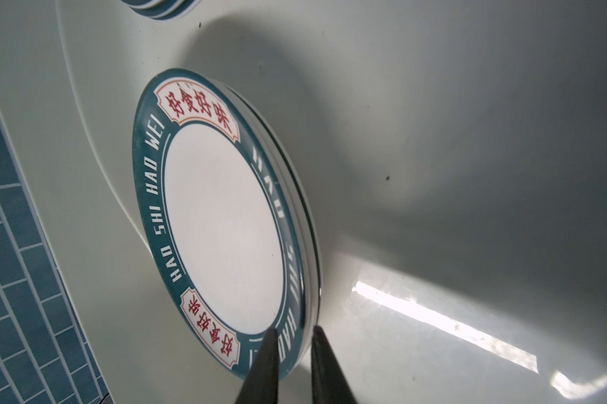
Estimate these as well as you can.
In this image, the depth of the bin located at (458, 130) is roughly 73 mm.
The lateral shift required before the jaws line up with the bin located at (458, 130) is 53 mm to the right.
In the wrist view, the vertical jog that puts the tool tip in line with the bin located at (458, 130) is 74 mm up.
